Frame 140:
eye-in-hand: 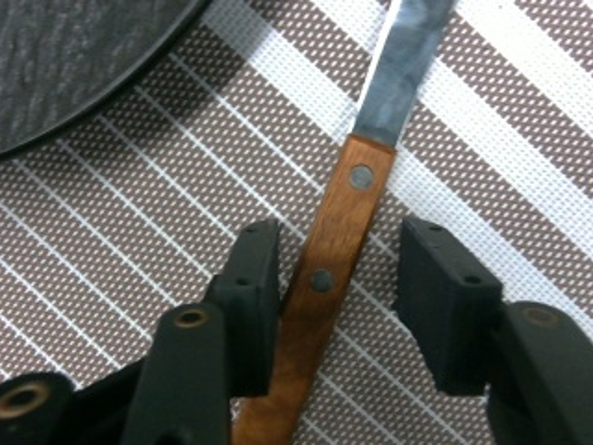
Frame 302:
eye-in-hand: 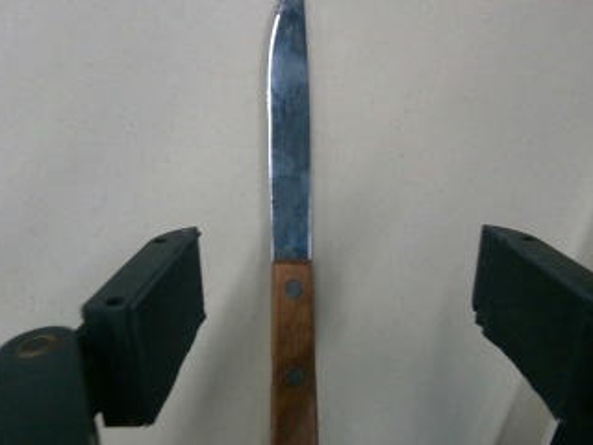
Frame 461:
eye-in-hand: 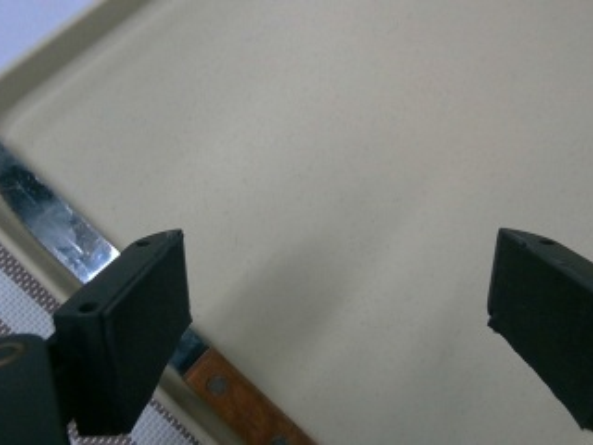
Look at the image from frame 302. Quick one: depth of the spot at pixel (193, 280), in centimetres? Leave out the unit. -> 9.1
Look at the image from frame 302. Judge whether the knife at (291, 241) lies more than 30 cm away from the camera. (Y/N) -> N.
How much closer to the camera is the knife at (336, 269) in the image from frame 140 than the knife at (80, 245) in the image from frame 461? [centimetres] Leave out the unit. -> 5.0
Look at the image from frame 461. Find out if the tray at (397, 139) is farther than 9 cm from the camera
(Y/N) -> Y.
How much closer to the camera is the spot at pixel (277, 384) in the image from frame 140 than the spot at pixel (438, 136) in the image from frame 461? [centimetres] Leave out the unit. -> 7.1
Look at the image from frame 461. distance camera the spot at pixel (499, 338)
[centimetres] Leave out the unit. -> 15.0
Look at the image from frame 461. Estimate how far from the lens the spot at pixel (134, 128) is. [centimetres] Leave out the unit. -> 15.1
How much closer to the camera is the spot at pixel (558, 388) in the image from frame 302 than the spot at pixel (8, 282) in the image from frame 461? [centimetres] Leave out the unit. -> 6.7
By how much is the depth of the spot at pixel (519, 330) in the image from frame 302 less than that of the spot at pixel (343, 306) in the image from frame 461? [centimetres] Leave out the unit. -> 6.4
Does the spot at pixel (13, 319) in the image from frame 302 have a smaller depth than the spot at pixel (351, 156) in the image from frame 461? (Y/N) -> Y.
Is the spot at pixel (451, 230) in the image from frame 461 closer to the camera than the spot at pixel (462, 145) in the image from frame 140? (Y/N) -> N.
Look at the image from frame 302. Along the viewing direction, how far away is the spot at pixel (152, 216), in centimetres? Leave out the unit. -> 13.6
